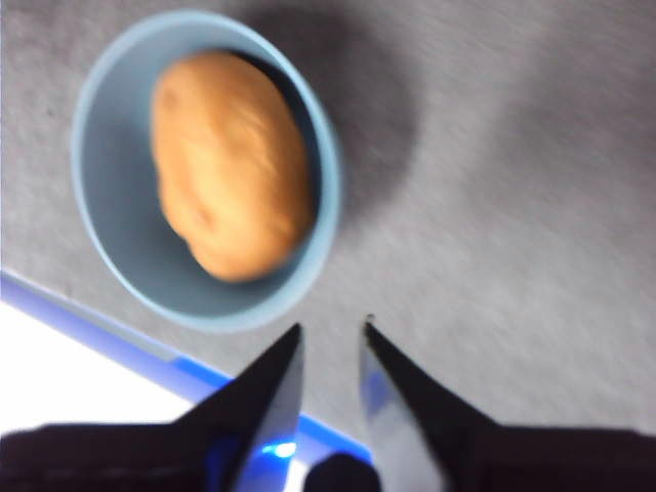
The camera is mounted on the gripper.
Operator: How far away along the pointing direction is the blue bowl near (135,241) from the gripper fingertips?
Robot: 0.090 m in the pointing direction.
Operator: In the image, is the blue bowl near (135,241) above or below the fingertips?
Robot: In the image, the blue bowl near (135,241) is above the fingertips.
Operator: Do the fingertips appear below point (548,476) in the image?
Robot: No.
